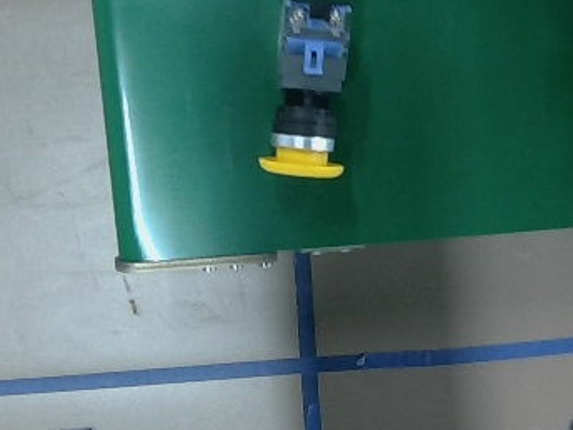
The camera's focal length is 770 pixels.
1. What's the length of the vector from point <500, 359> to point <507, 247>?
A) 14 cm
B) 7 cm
B
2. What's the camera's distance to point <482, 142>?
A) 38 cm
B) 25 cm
A
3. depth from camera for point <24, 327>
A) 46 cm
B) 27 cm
A
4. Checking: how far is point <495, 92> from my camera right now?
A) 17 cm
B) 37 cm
B
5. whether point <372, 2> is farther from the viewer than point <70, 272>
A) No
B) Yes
A
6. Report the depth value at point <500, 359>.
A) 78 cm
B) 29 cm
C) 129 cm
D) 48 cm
D
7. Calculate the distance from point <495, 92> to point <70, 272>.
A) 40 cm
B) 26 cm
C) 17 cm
B
